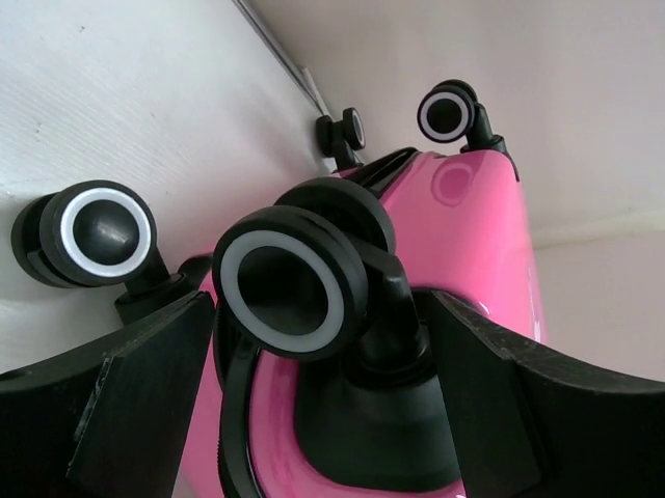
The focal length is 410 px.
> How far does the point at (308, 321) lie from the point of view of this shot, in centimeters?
About 13 cm.
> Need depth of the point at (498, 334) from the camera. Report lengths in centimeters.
About 10 cm.
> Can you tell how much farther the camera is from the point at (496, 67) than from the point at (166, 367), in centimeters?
About 40 cm.
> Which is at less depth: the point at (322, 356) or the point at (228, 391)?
The point at (322, 356).
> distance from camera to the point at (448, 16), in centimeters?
About 45 cm.
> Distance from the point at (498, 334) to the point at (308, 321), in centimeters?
About 6 cm.
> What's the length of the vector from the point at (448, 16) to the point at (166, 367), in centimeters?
About 48 cm.
